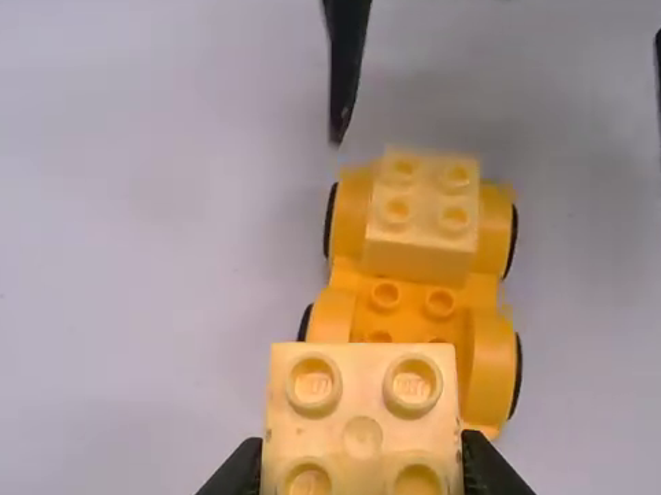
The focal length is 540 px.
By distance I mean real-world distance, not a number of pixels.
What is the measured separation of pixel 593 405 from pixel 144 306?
14.9cm

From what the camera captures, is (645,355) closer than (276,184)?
Yes

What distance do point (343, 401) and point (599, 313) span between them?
0.414 ft

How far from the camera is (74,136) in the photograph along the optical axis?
232 mm

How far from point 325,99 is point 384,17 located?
7.2 centimetres

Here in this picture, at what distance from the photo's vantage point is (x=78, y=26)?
27.8 centimetres

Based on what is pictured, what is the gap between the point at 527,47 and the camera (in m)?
0.264

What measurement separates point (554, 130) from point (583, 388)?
0.387 ft

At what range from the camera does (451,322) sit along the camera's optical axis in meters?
0.151

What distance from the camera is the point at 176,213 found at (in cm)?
20.6

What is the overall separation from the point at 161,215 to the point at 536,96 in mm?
173

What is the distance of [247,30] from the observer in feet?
0.898

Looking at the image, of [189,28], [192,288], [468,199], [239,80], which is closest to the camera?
[468,199]

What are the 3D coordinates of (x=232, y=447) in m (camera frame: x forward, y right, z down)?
(0.155, -0.029, 0.058)

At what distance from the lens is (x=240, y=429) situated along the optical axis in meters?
0.158

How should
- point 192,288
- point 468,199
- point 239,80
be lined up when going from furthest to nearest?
point 239,80, point 192,288, point 468,199

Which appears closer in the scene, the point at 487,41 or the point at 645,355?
the point at 645,355

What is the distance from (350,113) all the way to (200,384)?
0.307 ft

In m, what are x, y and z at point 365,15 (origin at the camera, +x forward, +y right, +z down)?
(0.131, 0.009, -0.056)

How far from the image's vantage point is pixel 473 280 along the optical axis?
160mm

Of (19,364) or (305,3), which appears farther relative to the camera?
(305,3)

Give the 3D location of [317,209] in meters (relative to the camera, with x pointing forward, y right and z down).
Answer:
(0.206, -0.005, -0.014)

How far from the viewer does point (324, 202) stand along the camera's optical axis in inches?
8.20
